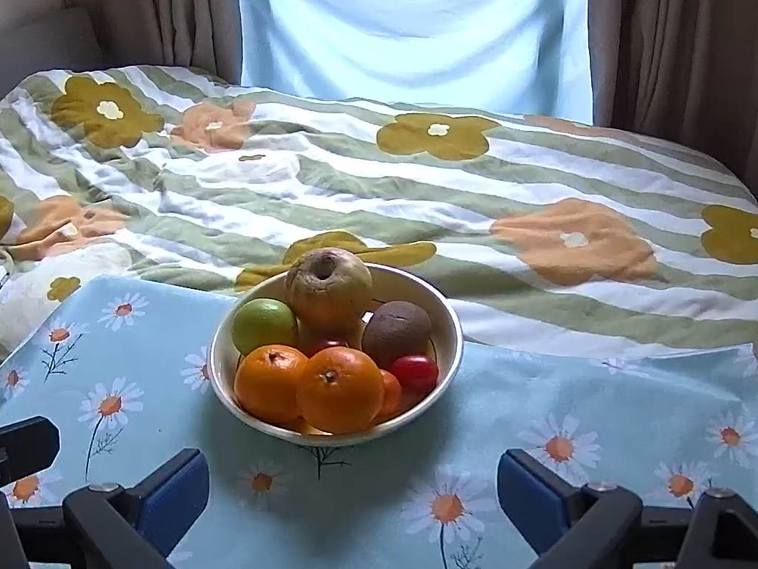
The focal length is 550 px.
Cutting a strip off one side of this photo to lose the kiwi seen at x=397, y=331 but keep the green apple seen at x=262, y=322, which side should I cut, right or left?

right

Scrolling through this picture from its lower end, which of the brown apple seen at x=327, y=285 or the red tomato seen at x=417, y=371 do you come across first?

the red tomato

Moving from the kiwi seen at x=397, y=331 to the green apple seen at x=262, y=322, does the horizontal pixel coordinate increase?

no

